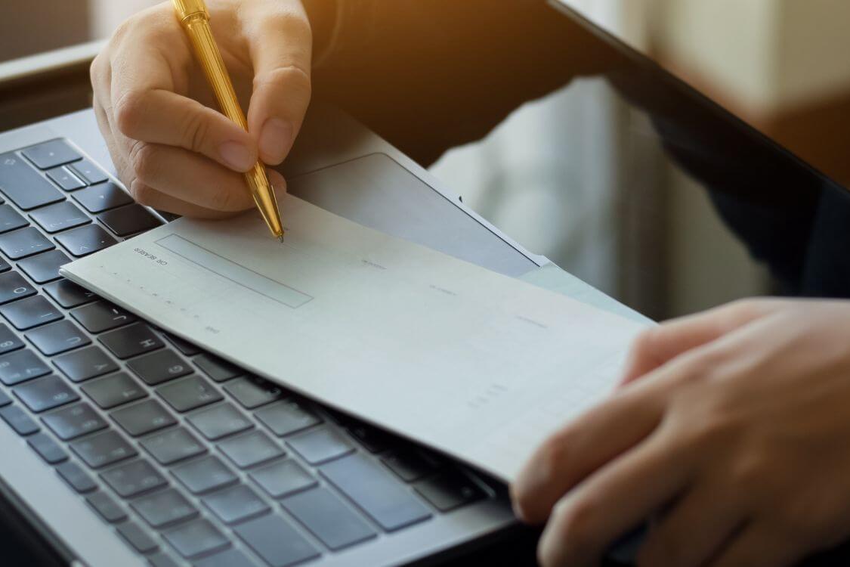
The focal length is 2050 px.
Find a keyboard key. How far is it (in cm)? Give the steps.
Position in the image: (375, 491)
Edges: (329, 461), (421, 520)
Span in the image = √((421 − 329)² + (520 − 461)²) = 109 px
Physical span ≈ 3.5 cm
Depth = focal length × physical span / span in the image = 2050 × 3.5 / 109 = 65.8 cm
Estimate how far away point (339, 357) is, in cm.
72.0
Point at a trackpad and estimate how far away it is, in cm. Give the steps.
Position in the image: (405, 212)
Edges: (290, 178), (535, 266)
Span in the image = √((535 − 290)² + (266 − 178)²) = 260 px
Physical span ≈ 10.6 cm
Depth = focal length × physical span / span in the image = 2050 × 10.6 / 260 = 83.6 cm
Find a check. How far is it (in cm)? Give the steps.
Position in the image: (375, 328)
Edges: (62, 269), (610, 387)
Span in the image = √((610 − 62)² + (387 − 269)²) = 561 px
Physical span ≈ 20.2 cm
Depth = focal length × physical span / span in the image = 2050 × 20.2 / 561 = 73.8 cm
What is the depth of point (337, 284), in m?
0.770
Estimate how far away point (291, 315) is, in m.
0.751
